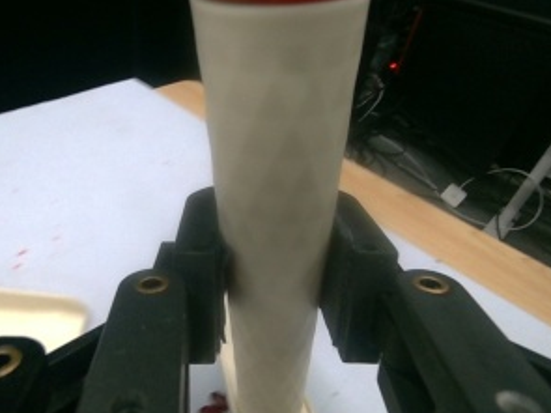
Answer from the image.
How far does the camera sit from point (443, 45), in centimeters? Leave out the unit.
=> 165.3
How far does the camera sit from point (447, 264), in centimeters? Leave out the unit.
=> 35.4
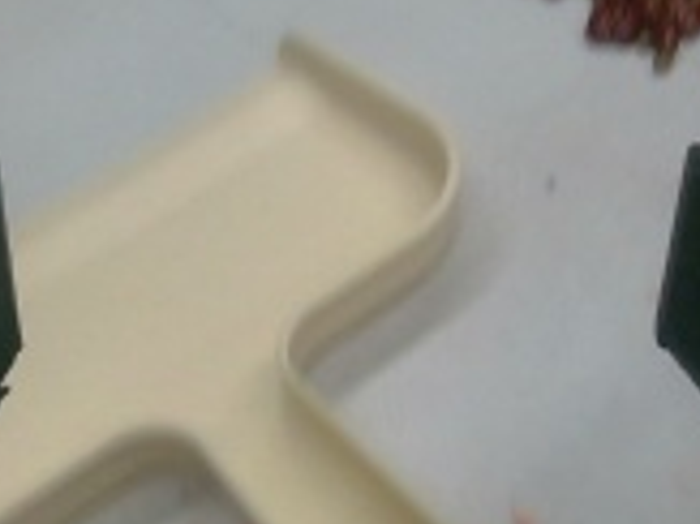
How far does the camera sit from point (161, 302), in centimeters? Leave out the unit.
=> 23.5
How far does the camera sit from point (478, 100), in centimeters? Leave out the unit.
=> 27.1
